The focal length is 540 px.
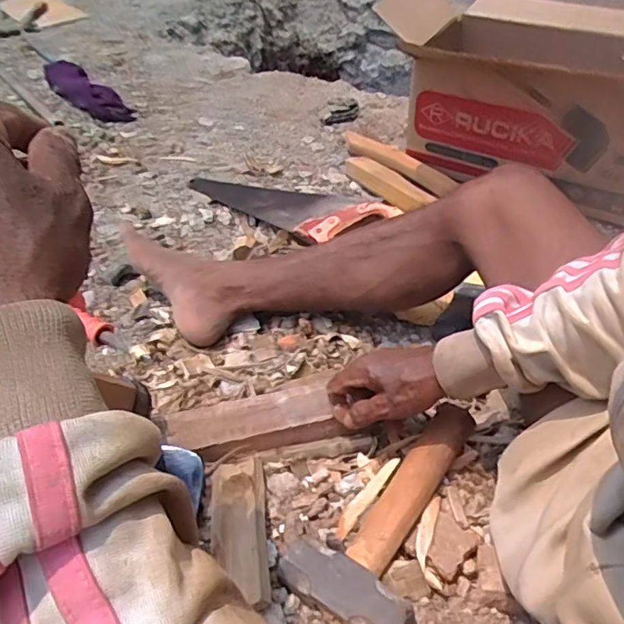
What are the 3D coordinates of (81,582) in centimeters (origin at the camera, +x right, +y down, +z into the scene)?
(-6.2, 7.2, 14.5)

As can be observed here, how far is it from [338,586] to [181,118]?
106.8cm

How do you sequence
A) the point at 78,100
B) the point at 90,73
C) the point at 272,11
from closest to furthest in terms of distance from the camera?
the point at 78,100 < the point at 90,73 < the point at 272,11

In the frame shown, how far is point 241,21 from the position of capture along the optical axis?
7.194 feet

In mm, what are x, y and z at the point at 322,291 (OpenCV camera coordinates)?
(13, -25, 681)

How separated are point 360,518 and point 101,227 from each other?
2.235 feet

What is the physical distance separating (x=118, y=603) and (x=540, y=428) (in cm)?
41.7

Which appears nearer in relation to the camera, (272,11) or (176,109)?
(176,109)

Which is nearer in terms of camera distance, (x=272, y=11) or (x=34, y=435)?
(x=34, y=435)

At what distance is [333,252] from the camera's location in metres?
0.68

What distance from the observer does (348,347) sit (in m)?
0.71

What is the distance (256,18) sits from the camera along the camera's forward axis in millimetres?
2268

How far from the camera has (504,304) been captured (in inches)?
18.65

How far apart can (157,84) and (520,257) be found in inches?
42.84

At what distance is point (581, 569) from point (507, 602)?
0.16 metres

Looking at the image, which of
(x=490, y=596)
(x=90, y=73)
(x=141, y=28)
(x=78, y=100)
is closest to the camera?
(x=490, y=596)

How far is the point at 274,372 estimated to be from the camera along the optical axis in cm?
65.9

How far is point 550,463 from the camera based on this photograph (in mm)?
456

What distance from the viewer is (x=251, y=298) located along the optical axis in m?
0.70

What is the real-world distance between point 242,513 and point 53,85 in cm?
108.1

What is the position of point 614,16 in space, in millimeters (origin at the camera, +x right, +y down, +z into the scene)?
(581, -568, 1045)

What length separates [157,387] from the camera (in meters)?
0.64

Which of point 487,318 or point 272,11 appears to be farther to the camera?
point 272,11
